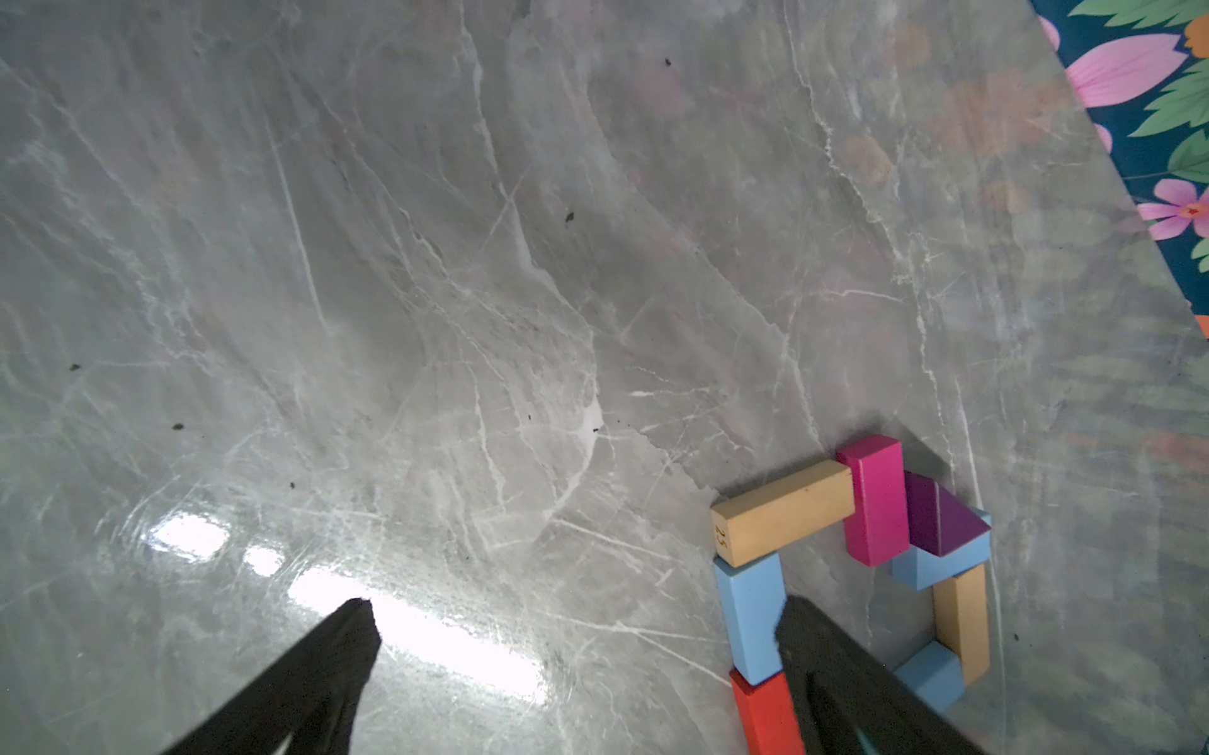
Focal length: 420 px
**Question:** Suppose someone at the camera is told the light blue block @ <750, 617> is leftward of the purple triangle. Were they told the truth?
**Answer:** yes

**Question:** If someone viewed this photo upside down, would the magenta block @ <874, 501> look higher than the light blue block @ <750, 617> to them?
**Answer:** no

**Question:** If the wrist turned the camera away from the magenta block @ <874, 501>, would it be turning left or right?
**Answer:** left

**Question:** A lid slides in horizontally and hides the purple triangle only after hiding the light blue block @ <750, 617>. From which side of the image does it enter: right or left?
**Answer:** left

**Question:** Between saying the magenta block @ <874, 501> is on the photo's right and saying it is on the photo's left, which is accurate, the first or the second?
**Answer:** the first

